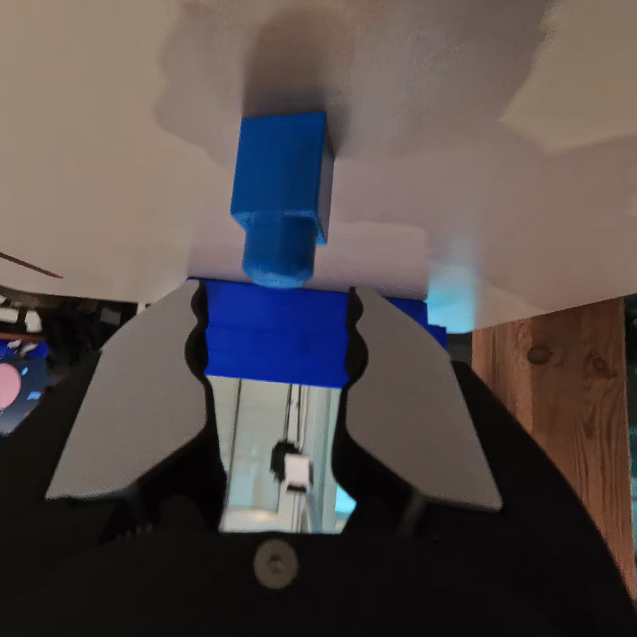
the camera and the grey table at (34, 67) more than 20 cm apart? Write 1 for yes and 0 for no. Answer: 0
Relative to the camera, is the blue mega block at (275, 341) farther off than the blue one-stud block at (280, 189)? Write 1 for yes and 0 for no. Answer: 1
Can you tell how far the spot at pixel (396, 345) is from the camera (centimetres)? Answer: approximately 9.9 cm
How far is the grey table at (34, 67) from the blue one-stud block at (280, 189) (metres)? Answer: approximately 0.090 m
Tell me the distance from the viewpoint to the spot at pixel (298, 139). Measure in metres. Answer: approximately 0.123 m
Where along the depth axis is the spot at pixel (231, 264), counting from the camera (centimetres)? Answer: approximately 32.6 cm
